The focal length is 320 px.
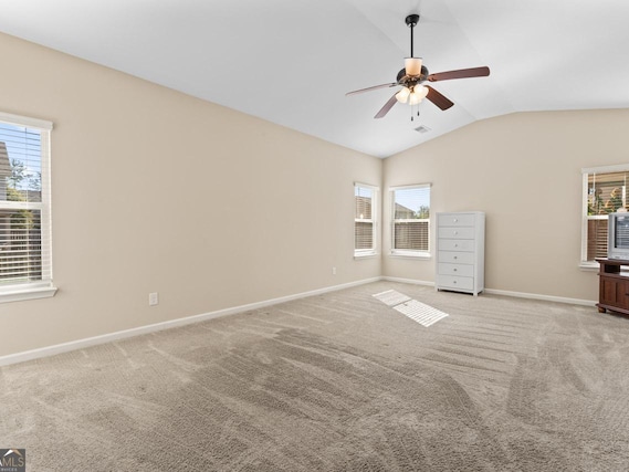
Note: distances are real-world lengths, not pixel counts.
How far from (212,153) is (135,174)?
967 millimetres

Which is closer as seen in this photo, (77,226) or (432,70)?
(77,226)

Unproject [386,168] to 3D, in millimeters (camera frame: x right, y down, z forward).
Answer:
(1543, -1451, 6932)

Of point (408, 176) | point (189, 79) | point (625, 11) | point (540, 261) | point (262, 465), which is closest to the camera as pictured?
point (262, 465)

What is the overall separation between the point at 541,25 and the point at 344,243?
13.1 feet

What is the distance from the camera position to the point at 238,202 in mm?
4219

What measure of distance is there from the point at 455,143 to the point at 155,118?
5007 millimetres

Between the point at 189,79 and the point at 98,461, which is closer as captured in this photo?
the point at 98,461

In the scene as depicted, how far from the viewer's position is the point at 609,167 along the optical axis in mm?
4516

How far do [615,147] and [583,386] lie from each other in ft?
12.8

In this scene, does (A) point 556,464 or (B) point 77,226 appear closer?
(A) point 556,464

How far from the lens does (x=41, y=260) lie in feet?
9.10

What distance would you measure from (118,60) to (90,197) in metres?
1.32

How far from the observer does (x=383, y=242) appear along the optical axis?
6.99m

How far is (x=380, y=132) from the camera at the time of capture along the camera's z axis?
218 inches

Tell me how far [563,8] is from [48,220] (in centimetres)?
462

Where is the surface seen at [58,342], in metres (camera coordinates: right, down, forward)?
(-2.30, 0.95, 2.84)

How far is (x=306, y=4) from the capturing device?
2597 millimetres

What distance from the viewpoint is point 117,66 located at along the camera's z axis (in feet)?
10.1

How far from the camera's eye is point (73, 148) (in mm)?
2887

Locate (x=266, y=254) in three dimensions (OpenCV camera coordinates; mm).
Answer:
(-688, 271, 4615)

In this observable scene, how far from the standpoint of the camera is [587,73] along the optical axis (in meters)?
3.59

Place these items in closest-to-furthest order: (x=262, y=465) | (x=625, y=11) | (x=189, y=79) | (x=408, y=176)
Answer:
(x=262, y=465)
(x=625, y=11)
(x=189, y=79)
(x=408, y=176)
